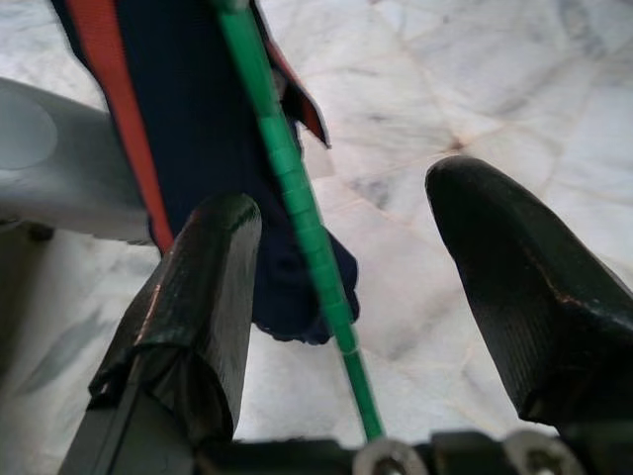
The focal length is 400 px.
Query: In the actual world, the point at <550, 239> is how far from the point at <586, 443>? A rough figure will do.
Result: 0.03 m
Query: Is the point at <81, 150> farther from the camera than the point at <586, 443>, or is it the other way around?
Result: The point at <81, 150>
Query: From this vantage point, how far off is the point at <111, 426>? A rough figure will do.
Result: 0.06 m
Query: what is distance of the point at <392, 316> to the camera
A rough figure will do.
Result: 0.82 m
